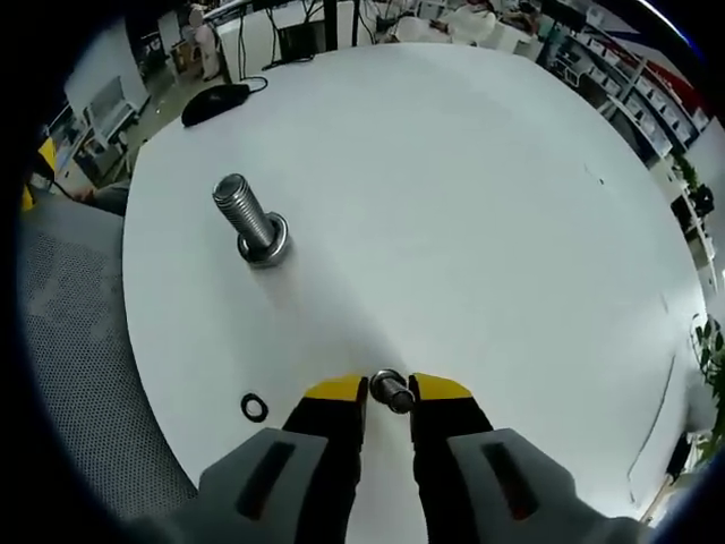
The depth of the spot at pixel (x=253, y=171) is 7.1 in.
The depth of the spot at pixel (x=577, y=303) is 6.0 in.
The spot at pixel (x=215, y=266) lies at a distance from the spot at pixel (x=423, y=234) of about 6.1 in.
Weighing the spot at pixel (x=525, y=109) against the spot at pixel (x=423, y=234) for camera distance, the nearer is the spot at pixel (x=423, y=234).
